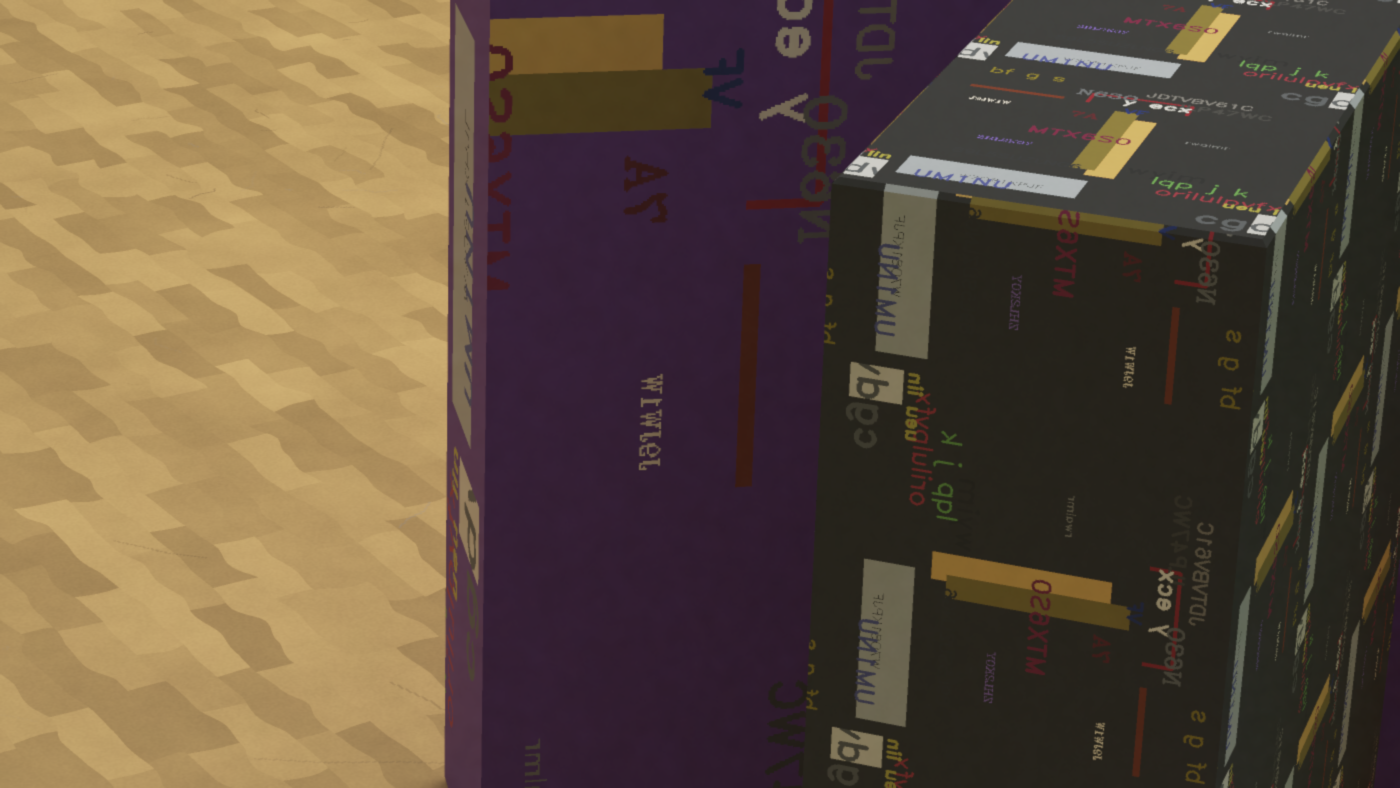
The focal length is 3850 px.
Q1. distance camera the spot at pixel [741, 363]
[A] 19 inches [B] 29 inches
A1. [B]

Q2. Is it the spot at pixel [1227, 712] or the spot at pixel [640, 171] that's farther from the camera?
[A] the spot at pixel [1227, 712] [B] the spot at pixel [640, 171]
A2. [B]

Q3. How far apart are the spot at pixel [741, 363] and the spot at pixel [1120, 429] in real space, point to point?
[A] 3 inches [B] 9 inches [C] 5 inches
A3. [B]

